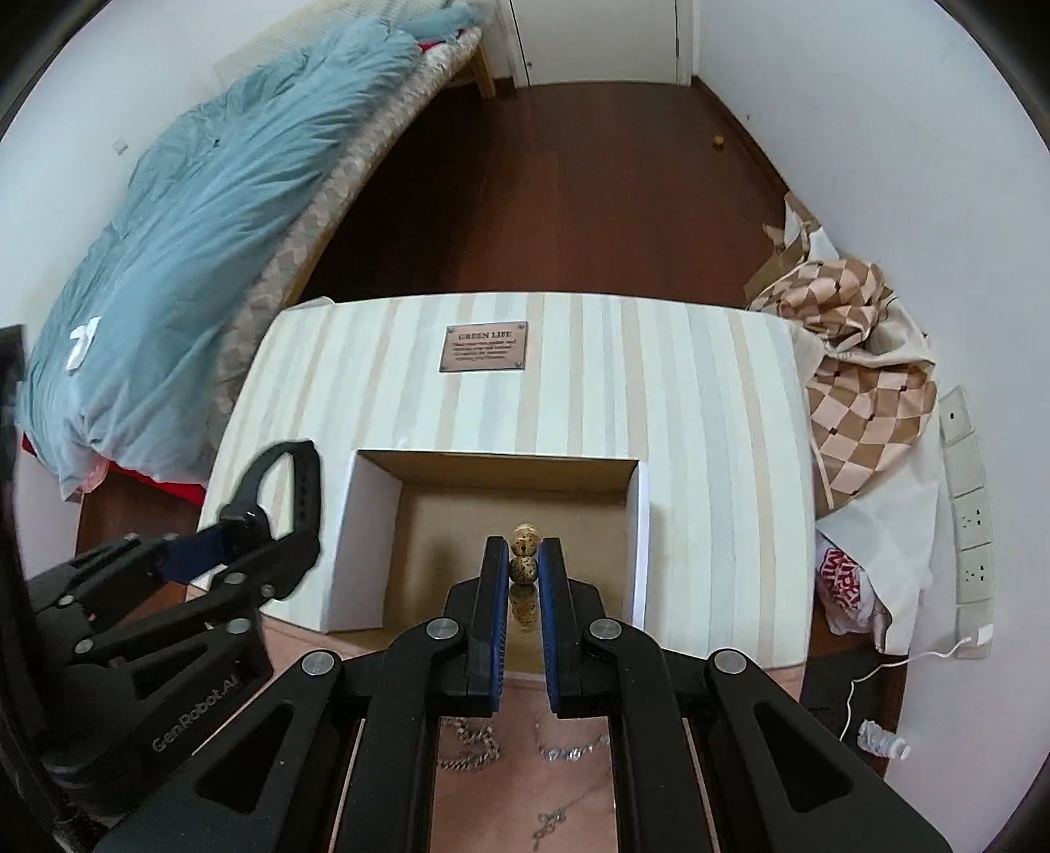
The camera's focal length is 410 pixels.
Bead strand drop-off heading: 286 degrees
Quick question, how long is the plaque at pixel x=484, y=348? I need it in mm. A rough figure will do. approx. 75 mm
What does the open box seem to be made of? Cardboard
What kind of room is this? A bedroom
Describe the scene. A black gripper holds a strand of speckled tan beads over an open box on a table with a striped cover. Silvery chains lie on a pinkish surface in front of the box. Behind the table are a bed with a blue cover, a dark reddish-brown floor and a white door.
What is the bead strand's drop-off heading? 286 degrees
What is the direct line distance between the plaque at pixel x=484, y=348 and the box at pixel x=499, y=525? I need it in mm. A rough figure will do. approx. 152 mm
